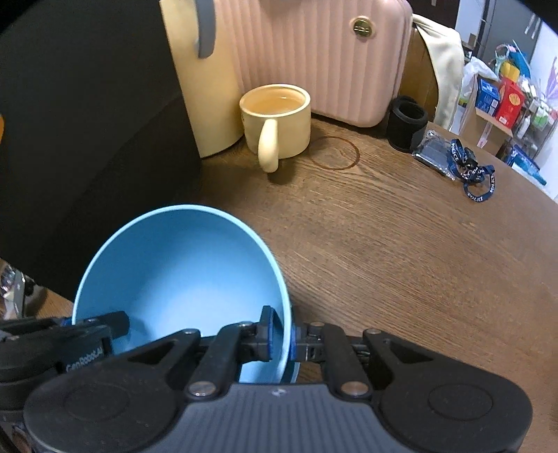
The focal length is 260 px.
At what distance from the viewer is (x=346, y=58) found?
0.885ft

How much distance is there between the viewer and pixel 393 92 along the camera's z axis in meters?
0.314

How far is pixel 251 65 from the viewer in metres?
0.350

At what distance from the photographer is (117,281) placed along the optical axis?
158mm

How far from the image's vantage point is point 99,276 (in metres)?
0.145

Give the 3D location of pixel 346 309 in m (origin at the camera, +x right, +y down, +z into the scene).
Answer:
(0.067, 0.059, 0.249)

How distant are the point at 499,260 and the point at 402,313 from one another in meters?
0.178

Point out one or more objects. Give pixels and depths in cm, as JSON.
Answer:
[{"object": "yellow jug", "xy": [209, 87], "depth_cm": 27.2}, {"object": "wooden table", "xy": [400, 251], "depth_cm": 27.4}, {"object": "cream mug", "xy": [275, 122], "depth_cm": 28.6}, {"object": "pink ribbed case", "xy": [321, 59], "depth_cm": 28.8}]

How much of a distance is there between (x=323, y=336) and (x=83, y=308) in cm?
15.0

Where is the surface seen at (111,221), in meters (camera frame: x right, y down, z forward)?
(-0.178, -0.032, 0.232)

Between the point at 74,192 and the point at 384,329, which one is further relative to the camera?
the point at 384,329

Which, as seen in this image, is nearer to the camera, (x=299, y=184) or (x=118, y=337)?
(x=118, y=337)

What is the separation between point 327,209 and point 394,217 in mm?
85

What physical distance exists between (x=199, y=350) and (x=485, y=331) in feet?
0.994

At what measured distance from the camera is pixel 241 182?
0.337 metres

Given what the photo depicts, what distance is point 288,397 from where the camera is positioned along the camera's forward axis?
53 millimetres

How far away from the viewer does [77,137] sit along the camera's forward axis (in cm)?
15.3

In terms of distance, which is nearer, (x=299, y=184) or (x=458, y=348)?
(x=458, y=348)
